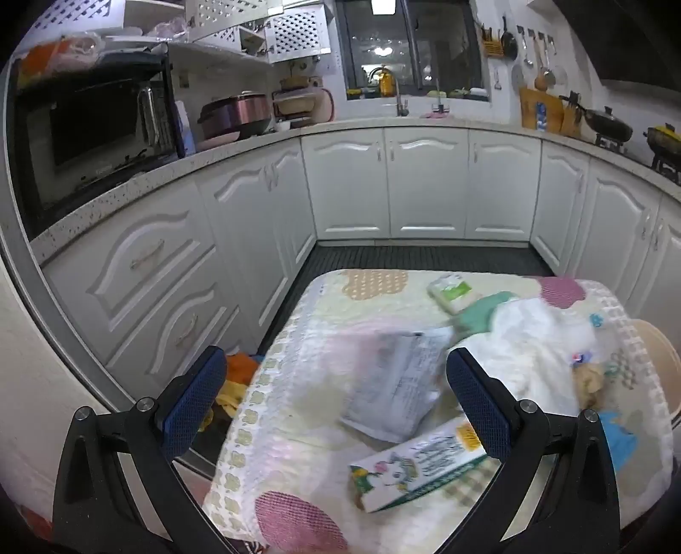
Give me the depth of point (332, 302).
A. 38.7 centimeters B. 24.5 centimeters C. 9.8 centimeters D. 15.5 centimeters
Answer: A
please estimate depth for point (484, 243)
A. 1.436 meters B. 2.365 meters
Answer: A
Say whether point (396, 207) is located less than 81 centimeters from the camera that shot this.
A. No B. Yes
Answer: A
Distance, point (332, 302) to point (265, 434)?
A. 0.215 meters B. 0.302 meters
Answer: A
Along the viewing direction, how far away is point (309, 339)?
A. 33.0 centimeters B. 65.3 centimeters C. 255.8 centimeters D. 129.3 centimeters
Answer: A
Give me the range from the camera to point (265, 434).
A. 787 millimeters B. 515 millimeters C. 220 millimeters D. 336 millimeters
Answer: C
